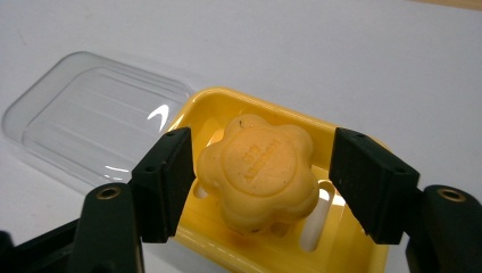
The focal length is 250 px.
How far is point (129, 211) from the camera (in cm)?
6.1
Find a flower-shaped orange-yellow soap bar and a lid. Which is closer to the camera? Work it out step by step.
Flower-shaped orange-yellow soap bar: at (255, 173), depth ≈ 12.0 cm
Lid: at (89, 118), depth ≈ 20.3 cm
Comparison: 12.0 < 20.3
Closer to the camera: flower-shaped orange-yellow soap bar
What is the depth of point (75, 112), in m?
0.207
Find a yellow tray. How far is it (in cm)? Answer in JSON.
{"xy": [347, 253], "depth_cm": 13.1}
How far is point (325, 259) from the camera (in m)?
0.132
